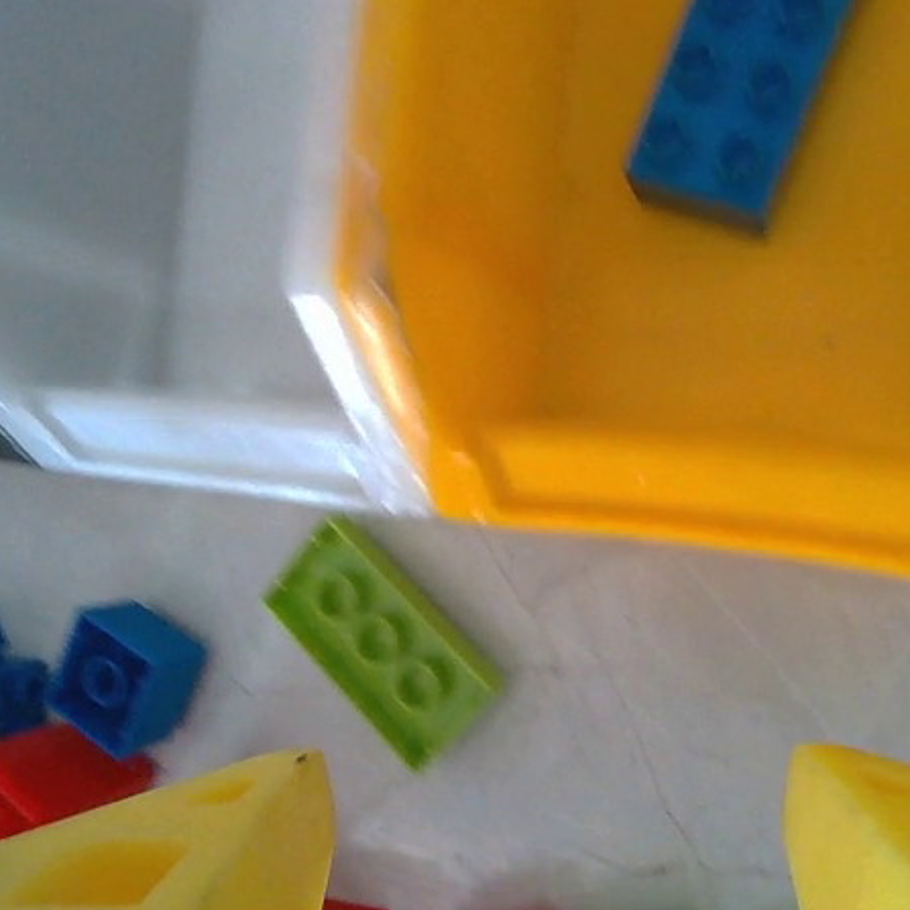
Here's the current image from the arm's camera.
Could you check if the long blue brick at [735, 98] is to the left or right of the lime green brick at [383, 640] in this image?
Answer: right
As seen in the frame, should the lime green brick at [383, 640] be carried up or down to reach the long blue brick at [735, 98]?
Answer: up
